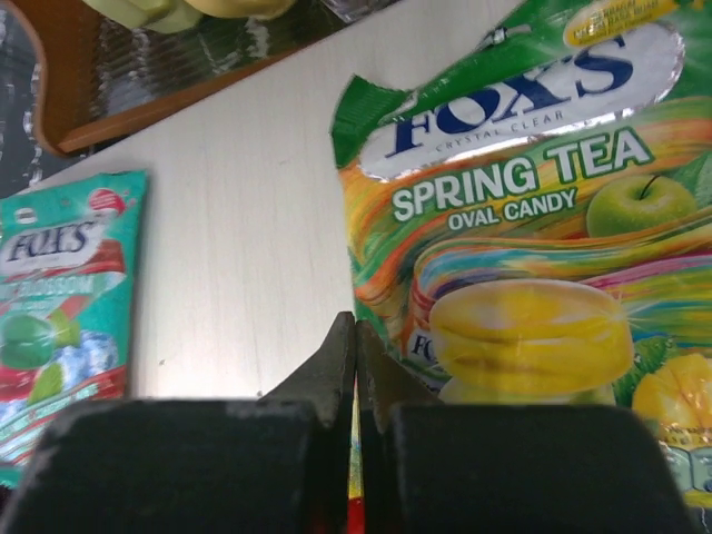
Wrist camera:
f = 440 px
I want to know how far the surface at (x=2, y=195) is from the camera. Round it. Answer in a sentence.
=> Measured from the camera, the surface at (x=2, y=195) is 18 inches away.
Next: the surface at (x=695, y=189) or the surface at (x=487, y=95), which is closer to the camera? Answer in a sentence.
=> Of the two, the surface at (x=695, y=189) and the surface at (x=487, y=95), the one nearest the camera is the surface at (x=695, y=189).
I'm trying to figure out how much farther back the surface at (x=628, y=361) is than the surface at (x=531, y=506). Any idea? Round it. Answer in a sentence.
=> The offset in depth of the surface at (x=628, y=361) relative to the surface at (x=531, y=506) is 3 inches.
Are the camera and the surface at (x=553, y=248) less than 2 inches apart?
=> no
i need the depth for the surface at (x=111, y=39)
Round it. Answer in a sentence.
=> The scene depth at the surface at (x=111, y=39) is 16 inches.
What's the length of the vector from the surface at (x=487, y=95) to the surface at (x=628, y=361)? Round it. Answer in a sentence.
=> The vector from the surface at (x=487, y=95) to the surface at (x=628, y=361) has a length of 3 inches.
